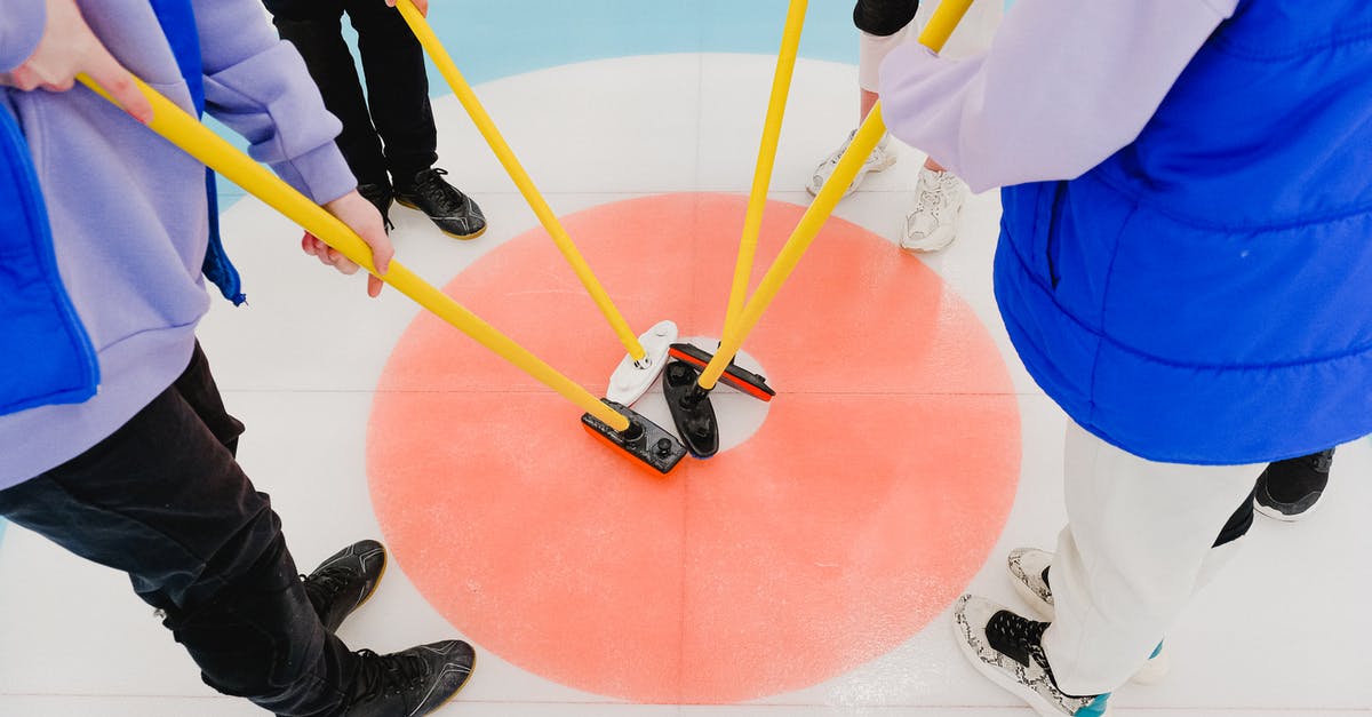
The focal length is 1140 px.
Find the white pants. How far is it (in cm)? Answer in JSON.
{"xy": [1131, 557], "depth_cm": 147.3}
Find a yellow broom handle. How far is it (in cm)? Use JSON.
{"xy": [349, 244], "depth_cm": 148.0}
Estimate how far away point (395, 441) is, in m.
2.325
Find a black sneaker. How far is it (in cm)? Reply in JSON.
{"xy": [409, 680], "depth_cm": 188.9}
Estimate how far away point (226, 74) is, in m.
1.366
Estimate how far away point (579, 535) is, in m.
2.143
